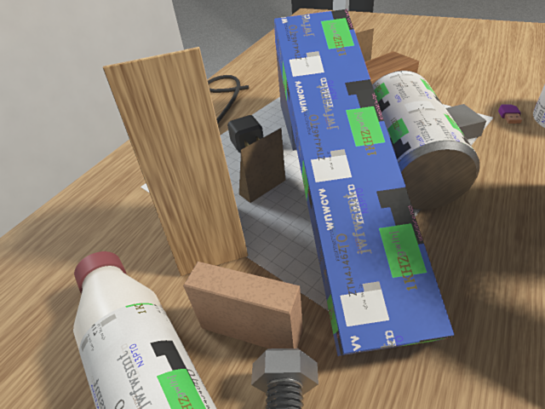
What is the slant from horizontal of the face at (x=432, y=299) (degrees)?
22
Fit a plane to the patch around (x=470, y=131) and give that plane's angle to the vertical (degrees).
0
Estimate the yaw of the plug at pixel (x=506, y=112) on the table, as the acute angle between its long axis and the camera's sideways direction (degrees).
82
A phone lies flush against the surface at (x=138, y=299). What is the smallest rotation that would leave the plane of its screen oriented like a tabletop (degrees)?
39
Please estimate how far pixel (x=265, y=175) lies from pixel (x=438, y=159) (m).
0.137
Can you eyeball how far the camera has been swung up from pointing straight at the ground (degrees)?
47
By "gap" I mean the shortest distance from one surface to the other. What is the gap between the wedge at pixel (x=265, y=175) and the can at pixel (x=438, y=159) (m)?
0.078
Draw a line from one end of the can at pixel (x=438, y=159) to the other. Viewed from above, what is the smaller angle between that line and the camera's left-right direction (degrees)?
89
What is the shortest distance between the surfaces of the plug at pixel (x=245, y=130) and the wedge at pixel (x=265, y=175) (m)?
0.029
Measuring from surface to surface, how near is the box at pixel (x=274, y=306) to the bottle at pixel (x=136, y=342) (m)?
0.015
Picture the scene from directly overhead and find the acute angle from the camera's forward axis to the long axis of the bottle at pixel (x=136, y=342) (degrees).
30
